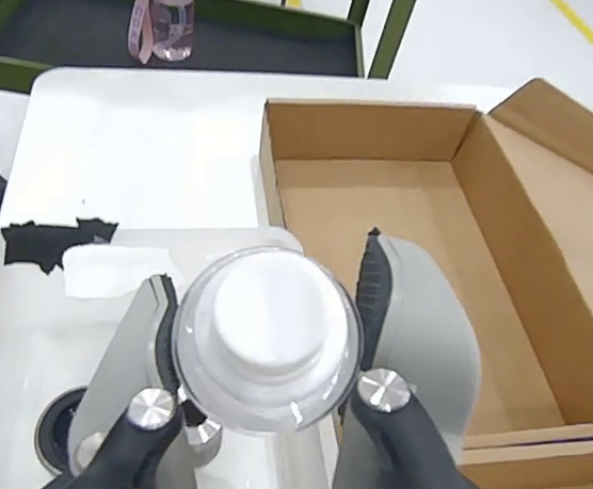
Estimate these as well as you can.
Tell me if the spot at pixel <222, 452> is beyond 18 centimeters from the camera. Yes.
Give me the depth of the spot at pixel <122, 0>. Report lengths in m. The depth is 1.023 meters.
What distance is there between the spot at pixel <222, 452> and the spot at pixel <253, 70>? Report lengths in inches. roughly 29.9 inches
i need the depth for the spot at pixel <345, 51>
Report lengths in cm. Looks like 102.9 centimeters.
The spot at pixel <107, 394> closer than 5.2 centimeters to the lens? No.
